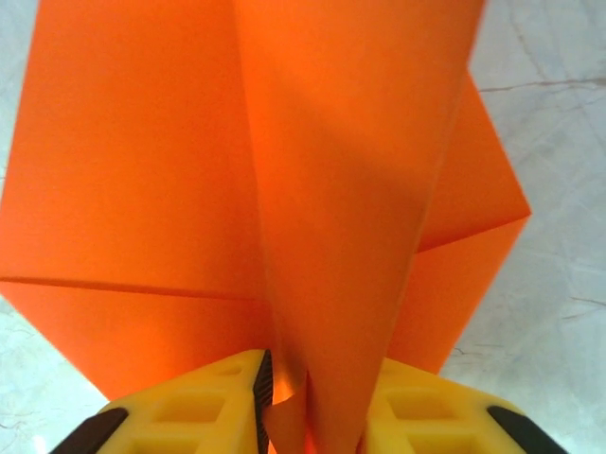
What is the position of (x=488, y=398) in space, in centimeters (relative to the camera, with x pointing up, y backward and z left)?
(-3.0, -6.6, -3.4)

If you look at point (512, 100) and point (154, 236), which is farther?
point (154, 236)

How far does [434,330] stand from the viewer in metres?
0.084

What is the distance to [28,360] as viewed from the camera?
4.59 inches

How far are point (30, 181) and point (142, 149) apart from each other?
3.3cm

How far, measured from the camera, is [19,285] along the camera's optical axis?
99mm

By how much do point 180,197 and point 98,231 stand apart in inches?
0.99

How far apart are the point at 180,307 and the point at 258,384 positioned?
0.028 m

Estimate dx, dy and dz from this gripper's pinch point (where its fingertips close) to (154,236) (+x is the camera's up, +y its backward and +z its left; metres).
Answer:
(0.033, -0.001, 0.038)

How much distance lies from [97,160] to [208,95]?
3.3cm

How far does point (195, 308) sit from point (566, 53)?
0.094 m

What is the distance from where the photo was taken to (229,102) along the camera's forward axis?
83 mm

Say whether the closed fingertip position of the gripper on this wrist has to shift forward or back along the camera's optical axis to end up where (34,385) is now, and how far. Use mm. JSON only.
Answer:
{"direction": "forward", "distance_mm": 26}

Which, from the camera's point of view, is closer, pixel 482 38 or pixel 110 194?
pixel 482 38

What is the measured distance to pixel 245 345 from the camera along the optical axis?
92 mm

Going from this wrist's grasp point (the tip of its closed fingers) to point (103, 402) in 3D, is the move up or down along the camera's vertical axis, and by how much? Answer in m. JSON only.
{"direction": "down", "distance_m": 0.019}

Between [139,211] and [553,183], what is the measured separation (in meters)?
0.093

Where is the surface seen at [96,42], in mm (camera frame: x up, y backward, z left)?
(42, -83, 45)

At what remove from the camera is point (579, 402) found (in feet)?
0.285

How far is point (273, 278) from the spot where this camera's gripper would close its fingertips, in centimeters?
2.5

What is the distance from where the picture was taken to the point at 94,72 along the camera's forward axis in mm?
84

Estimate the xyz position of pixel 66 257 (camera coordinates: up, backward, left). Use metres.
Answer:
(-0.008, -0.098, 0.061)

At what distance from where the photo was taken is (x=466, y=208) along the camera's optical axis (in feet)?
0.248

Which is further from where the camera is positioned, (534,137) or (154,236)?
(154,236)

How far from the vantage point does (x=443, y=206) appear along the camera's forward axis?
0.248 feet
